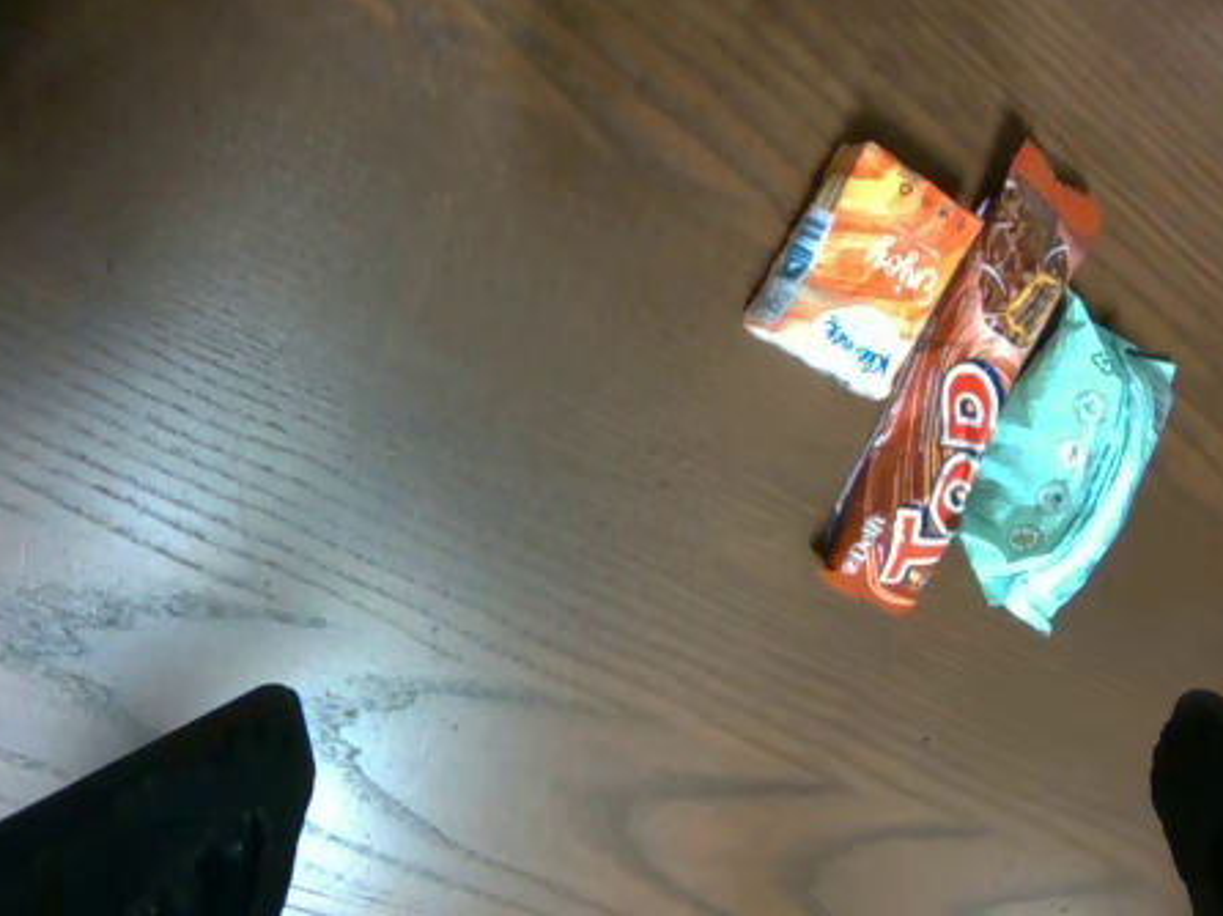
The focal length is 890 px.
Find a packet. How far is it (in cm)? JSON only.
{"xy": [900, 505], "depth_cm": 33.3}
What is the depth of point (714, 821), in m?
0.37
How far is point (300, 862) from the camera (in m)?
0.32
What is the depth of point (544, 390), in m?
0.30
